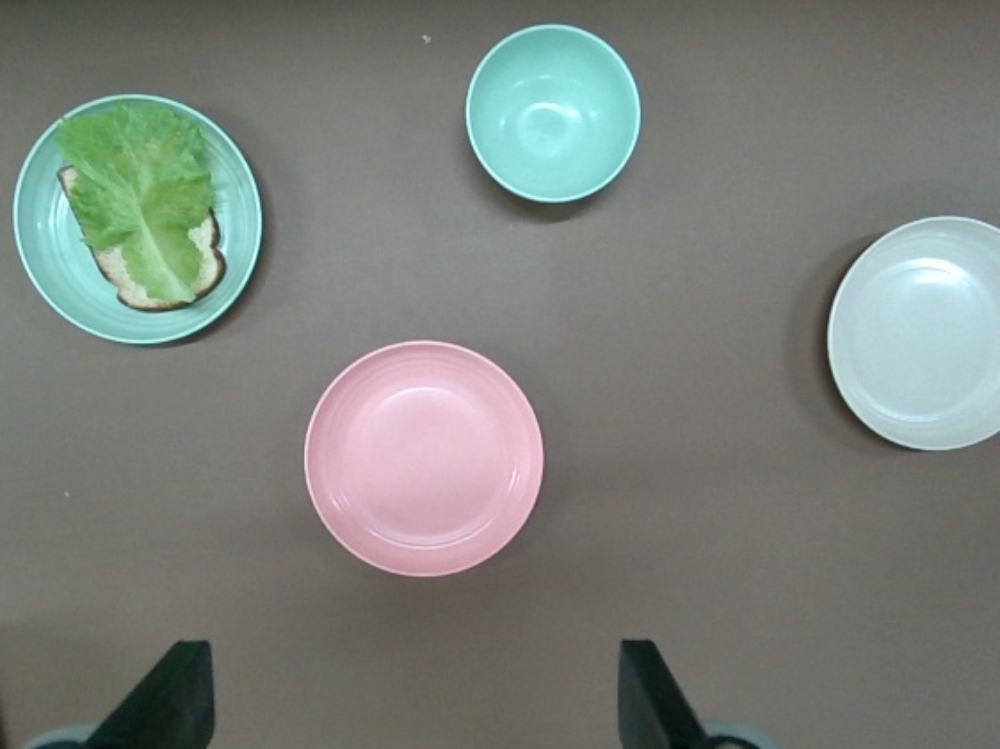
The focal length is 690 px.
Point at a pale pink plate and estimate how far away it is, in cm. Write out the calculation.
Position in the image: (422, 458)
Opposite edges: (305, 459), (543, 459)
Span in the image = 543 − 305 = 238 px
True span ≈ 19.5 cm
Distance = focal length × true span ÷ span in the image = 690 × 19.5 ÷ 238 = 56.5 cm
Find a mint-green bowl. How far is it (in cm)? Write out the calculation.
Position in the image: (552, 112)
Opposite edges: (553, 25), (553, 203)
Span in the image = 203 − 25 = 178 px
True span ≈ 13.8 cm
Distance = focal length × true span ÷ span in the image = 690 × 13.8 ÷ 178 = 53.5 cm
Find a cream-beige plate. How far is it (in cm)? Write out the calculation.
Position in the image: (929, 331)
Opposite edges: (925, 219), (925, 449)
Span in the image = 449 − 219 = 230 px
True span ≈ 19.0 cm
Distance = focal length × true span ÷ span in the image = 690 × 19.0 ÷ 230 = 57.0 cm
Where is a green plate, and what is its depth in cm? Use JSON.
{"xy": [235, 200], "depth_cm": 56.7}
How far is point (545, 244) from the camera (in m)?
0.58
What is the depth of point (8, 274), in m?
0.57
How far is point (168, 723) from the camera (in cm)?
12.8
